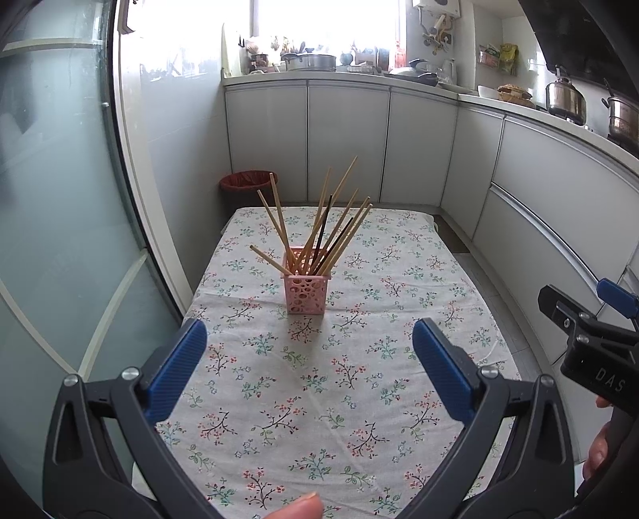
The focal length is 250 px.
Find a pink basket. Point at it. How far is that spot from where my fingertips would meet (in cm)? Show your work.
Where the fingertips would meet: at (308, 315), depth ≈ 13.1 cm
Pink basket: at (304, 292), depth ≈ 39.6 cm
Ahead = object depth - fingertip depth = 39.6 - 13.1 = 26.5 cm
Right of the fingertips ≈ -0.6 cm
Down from the fingertips ≈ 3.2 cm
Total distance = √(ahead² + right² + down²) = √(26.5² + (-0.6)² + 3.2²) = 26.7 cm
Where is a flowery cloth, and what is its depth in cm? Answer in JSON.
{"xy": [291, 406], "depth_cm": 29.0}
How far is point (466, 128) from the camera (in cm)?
94.0
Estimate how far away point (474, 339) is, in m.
0.356
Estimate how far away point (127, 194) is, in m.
0.301
